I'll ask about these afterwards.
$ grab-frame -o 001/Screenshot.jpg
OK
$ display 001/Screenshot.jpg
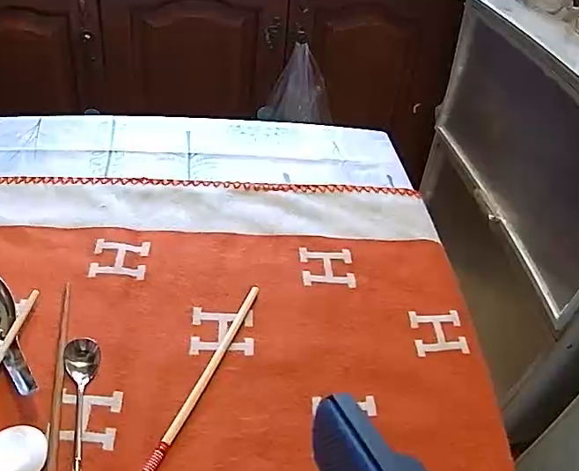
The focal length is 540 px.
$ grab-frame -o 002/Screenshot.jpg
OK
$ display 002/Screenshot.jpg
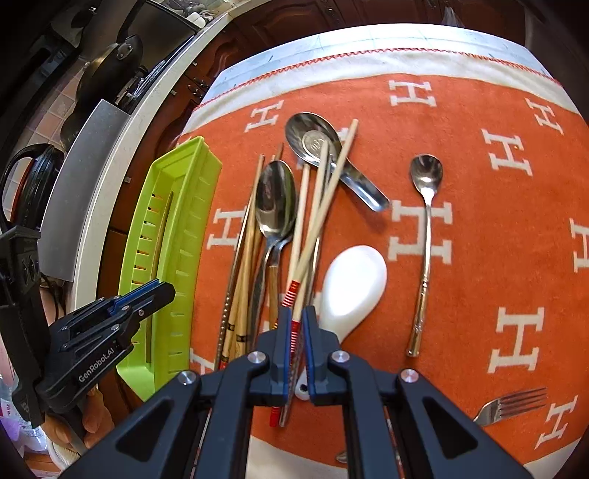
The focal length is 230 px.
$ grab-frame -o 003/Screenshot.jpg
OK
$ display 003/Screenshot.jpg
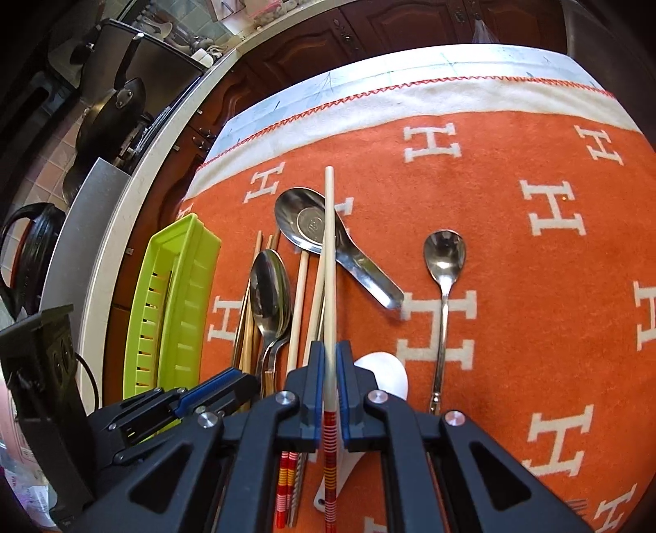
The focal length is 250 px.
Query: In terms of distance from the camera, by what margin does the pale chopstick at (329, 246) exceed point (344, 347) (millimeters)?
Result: 20 millimeters
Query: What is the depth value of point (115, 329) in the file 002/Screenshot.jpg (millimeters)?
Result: 103 millimeters
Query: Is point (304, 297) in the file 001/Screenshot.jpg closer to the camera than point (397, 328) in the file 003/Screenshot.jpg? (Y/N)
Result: N
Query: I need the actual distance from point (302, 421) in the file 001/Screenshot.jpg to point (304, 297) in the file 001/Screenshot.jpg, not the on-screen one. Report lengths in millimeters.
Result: 110 millimeters
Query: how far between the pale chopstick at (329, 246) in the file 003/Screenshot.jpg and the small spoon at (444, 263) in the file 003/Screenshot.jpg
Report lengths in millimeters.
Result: 66 millimeters
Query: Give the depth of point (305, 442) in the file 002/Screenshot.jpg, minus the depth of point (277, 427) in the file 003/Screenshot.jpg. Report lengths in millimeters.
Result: 64 millimeters
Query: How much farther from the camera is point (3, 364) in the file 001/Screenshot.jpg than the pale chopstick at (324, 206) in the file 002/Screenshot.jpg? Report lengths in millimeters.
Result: 168 millimeters
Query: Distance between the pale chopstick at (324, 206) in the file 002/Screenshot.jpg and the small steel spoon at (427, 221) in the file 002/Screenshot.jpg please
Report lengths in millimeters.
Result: 75 millimeters
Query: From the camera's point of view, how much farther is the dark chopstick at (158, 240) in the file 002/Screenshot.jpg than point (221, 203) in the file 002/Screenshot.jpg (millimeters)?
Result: 37 millimeters
